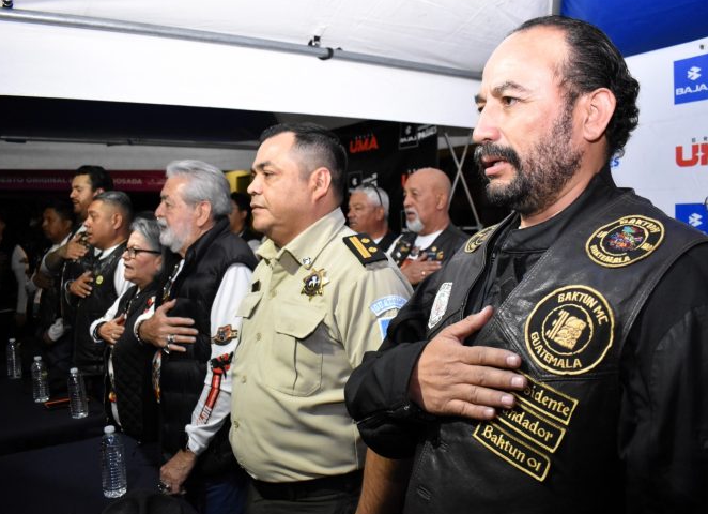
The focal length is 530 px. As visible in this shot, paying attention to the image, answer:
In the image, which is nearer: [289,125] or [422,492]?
[422,492]

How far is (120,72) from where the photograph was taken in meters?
2.47

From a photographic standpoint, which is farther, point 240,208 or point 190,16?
point 240,208

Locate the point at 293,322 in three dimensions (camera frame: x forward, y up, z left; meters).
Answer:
(1.82, -0.23, 0.21)

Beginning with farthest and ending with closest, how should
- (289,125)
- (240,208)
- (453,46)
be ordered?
(240,208) > (453,46) > (289,125)

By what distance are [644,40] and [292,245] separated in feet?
7.11

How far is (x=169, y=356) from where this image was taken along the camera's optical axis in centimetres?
250

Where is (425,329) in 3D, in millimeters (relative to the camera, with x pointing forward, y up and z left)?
(1328, -181, -179)

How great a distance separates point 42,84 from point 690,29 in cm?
301

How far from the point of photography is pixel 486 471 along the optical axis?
0.94m

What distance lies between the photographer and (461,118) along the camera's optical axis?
3.48 meters

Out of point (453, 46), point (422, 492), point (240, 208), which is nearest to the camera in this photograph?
point (422, 492)

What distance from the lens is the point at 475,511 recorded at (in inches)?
37.1

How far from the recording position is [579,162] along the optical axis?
1.07 meters

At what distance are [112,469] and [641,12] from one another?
3232 mm

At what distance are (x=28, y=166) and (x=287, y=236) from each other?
174 inches

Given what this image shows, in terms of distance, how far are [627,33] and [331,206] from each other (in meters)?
1.91

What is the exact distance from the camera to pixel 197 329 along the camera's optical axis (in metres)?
2.46

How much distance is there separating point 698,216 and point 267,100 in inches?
88.3

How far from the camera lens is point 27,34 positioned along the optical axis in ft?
7.48

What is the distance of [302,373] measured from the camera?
179 centimetres

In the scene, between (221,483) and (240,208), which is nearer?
(221,483)

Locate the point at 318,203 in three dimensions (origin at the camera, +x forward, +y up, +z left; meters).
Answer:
(2.11, 0.21, 0.14)
